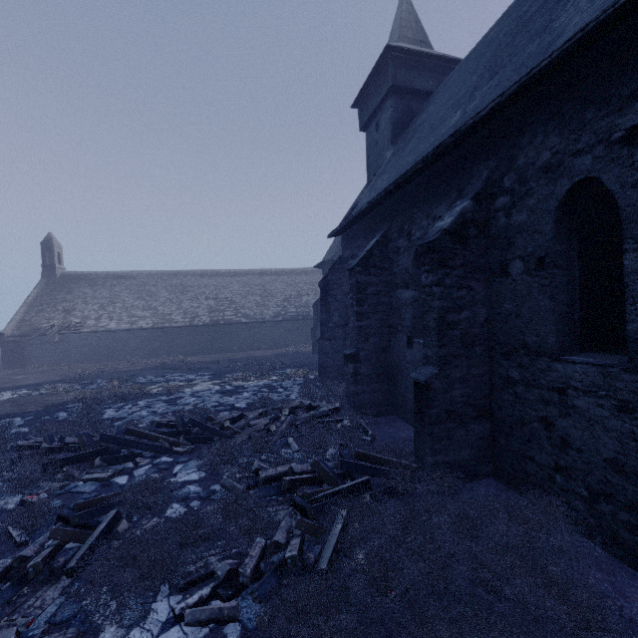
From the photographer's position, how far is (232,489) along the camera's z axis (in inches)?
239

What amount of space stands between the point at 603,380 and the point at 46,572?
8.59 meters

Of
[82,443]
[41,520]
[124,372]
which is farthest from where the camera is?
[124,372]

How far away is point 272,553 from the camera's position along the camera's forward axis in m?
4.75

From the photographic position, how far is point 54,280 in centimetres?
3281

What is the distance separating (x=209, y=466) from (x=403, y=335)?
6.48 meters

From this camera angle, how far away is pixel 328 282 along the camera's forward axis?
1530 cm

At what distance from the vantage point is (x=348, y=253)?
14.4 m

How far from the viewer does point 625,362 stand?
4.55 m

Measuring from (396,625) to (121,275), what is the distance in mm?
39436

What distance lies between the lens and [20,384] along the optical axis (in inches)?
791

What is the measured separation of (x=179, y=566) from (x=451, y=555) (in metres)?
3.63

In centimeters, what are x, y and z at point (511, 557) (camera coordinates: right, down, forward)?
(253, 314, 419)

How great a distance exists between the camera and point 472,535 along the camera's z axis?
4.55 m

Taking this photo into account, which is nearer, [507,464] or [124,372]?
[507,464]

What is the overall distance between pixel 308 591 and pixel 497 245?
6406 millimetres

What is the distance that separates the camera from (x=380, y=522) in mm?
5051

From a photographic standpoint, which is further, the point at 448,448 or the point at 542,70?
the point at 448,448

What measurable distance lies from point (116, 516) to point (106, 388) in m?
14.6

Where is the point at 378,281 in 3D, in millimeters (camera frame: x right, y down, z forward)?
(1977, -1246, 10633)

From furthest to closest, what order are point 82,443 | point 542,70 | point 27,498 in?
1. point 82,443
2. point 27,498
3. point 542,70

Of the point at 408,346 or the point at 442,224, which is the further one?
the point at 408,346

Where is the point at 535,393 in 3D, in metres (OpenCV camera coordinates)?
(3.78, 1.30, 5.56)
